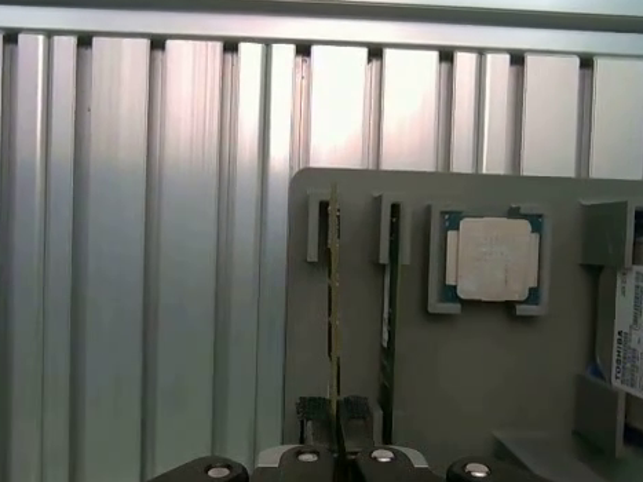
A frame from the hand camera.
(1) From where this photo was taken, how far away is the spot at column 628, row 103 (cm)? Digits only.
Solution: 31.0
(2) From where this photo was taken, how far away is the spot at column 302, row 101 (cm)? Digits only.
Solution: 30.3
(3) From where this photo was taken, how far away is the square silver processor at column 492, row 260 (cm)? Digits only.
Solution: 28.5
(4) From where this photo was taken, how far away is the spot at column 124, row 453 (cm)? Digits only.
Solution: 29.5
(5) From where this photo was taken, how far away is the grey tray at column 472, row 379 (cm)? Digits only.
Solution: 29.7
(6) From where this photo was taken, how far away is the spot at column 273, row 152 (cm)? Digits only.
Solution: 29.9
